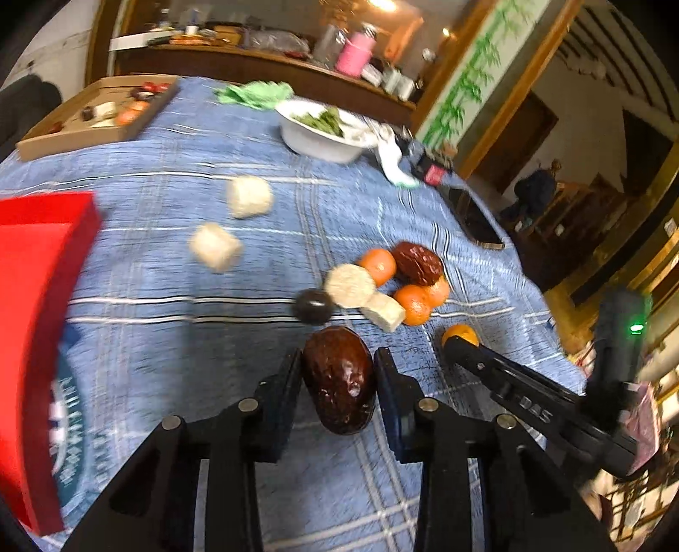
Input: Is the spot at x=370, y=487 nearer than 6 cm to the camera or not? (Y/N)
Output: N
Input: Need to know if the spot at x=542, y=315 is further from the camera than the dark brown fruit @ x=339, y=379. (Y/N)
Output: Y
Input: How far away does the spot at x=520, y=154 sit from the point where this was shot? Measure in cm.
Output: The spot at x=520, y=154 sits about 342.2 cm away.
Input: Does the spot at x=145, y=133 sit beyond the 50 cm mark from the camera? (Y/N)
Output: N
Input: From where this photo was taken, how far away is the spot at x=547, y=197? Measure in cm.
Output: About 204.8 cm from the camera.
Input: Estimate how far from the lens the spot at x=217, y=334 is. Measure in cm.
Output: About 14.7 cm from the camera.
